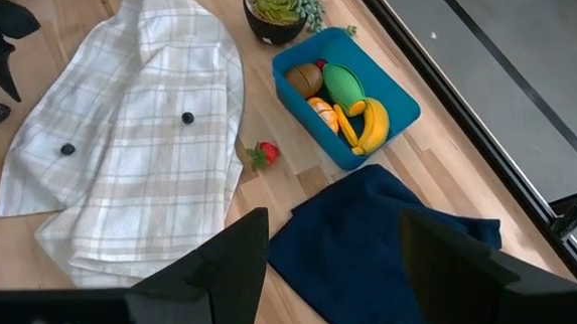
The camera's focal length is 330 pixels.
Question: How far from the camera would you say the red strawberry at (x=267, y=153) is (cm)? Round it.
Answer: 43

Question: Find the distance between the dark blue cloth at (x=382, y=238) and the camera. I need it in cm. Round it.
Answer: 40

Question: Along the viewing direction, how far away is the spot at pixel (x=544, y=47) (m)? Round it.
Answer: 1.86

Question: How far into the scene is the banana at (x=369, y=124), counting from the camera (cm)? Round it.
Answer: 46

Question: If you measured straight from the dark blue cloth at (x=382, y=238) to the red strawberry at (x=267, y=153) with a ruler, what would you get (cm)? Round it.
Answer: 18

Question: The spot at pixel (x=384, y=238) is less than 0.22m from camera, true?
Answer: no

